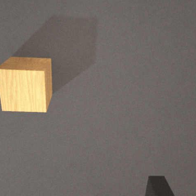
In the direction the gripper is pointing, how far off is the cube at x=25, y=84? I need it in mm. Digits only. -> 105
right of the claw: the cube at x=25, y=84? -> nope
